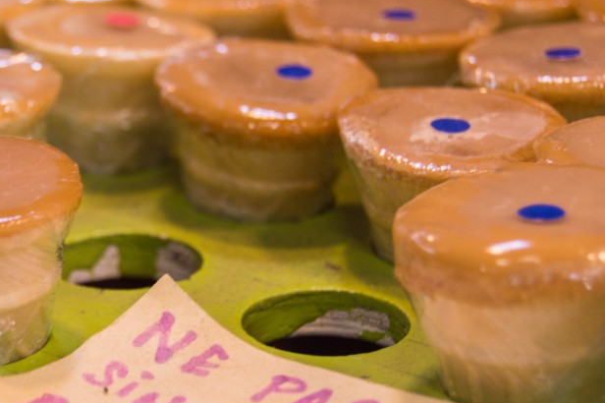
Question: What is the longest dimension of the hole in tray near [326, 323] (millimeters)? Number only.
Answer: 49

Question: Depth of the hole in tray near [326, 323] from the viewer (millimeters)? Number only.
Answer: 546

